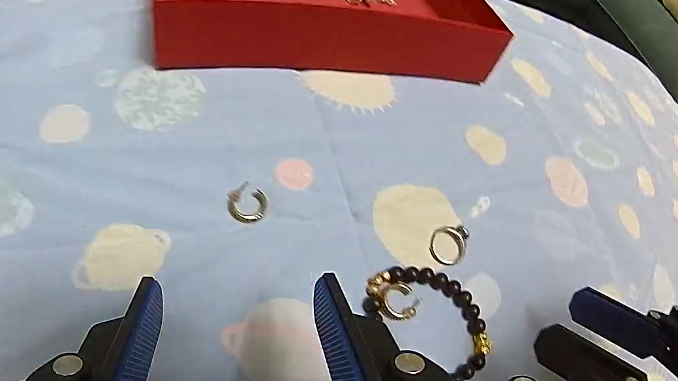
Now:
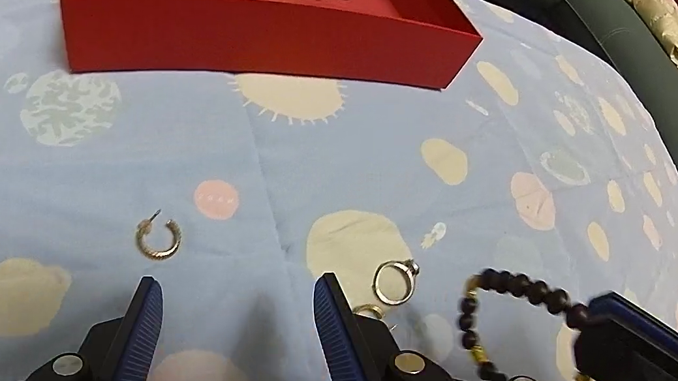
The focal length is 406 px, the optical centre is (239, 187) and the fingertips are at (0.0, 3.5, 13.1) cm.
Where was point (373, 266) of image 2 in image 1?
[429, 231]
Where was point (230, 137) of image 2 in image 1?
[302, 123]
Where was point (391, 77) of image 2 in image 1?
[436, 73]
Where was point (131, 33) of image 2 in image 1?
[213, 35]
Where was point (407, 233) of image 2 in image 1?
[457, 205]
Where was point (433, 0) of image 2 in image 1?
[469, 4]
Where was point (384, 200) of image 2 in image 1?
[435, 177]
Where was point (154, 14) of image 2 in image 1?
[234, 18]
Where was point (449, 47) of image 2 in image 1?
[486, 46]
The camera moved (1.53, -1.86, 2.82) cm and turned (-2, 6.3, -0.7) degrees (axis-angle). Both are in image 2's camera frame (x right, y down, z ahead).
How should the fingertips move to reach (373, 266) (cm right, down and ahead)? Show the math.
Match in image 1: (429, 231)
Lens distortion: noticeable, but triangulation still works here
Without the rotation = (429, 231) rotated by (2, -6.3, 0.7) degrees = (376, 217)
Parallax in y = 217 − 266 = -49 px
Pixels from centre = 217 − 187 = 30 px
Depth = (focal length × move down − pixels from centre × move ahead) / parallax = (406 × (-1.86) − 30 × 2.82) / (-49) = (-755.16 − 84.6) / (-49) = -839.76 / (-49) = 17.1 cm
Right of the camera ≈ 5.9 cm
Down from the camera ≈ 3.5 cm
Offset = (right, down, depth) − fingertips = (5.9, 3.5, 17.1) − (0.0, 3.5, 13.1) = (5.9, 0.0, 4.0) cm
Between the fingers? no
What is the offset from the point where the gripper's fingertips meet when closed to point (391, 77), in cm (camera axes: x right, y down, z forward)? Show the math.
Match in image 1: (436, 73)
Lens distortion: too large to triangulate
Estimated depth ≈ 23.0 cm
Right of the camera ≈ 9.3 cm
Down from the camera ≈ -6.7 cm
Offset = (right, down, depth) − fingertips = (9.3, -6.7, 23.0) − (0.0, 3.5, 13.1) = (9.3, -10.2, 9.9) cm
Between the fingers? no
